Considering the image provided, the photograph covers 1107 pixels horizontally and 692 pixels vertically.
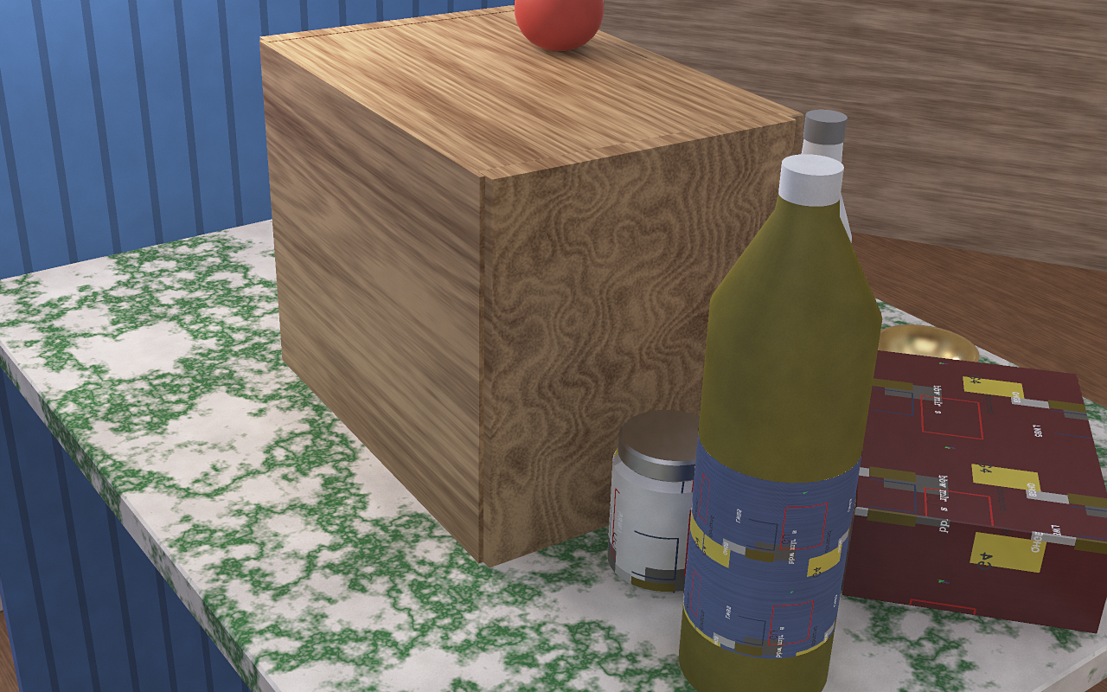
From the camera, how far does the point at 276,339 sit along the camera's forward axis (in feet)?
3.82

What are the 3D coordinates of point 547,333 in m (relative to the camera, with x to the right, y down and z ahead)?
(-0.004, -0.008, 0.834)

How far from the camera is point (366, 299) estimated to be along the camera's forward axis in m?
0.95

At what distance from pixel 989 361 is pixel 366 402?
1.752 feet

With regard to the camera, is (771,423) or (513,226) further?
(513,226)

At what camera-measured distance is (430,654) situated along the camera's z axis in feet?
2.67

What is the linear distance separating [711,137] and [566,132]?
8.9 cm

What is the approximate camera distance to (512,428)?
851mm

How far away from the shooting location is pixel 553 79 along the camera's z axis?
0.94 meters

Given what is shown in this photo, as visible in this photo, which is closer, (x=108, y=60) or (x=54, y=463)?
(x=108, y=60)

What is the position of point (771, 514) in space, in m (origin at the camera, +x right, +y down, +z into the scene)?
(0.113, 0.087, 0.713)

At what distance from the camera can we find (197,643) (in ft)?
5.10

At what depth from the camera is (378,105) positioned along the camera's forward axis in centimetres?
88.0

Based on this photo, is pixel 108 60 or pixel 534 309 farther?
pixel 108 60

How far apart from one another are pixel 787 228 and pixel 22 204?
82.4 centimetres

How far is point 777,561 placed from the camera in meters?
0.73

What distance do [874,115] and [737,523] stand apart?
8.857ft

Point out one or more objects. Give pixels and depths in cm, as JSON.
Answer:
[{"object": "bottle", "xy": [779, 445], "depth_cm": 69.4}, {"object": "jar", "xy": [653, 499], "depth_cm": 83.3}]
